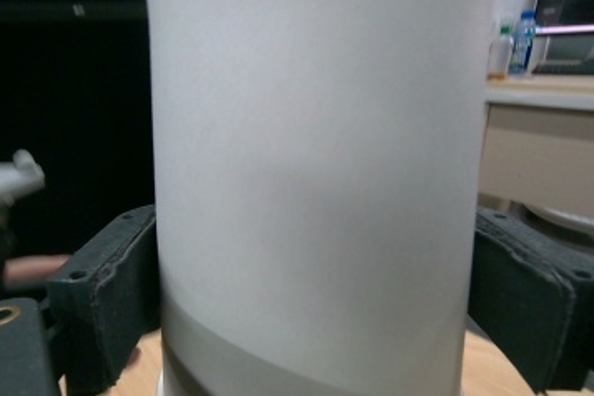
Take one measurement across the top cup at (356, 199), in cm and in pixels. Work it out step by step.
Real size ≈ 6.4 cm
Edge pixels: (157, 199), (475, 199)
Size in pixels = 475 - 157 = 318 px
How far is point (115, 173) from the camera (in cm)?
123.7
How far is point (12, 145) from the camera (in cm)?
101.7
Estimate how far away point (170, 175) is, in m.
0.070
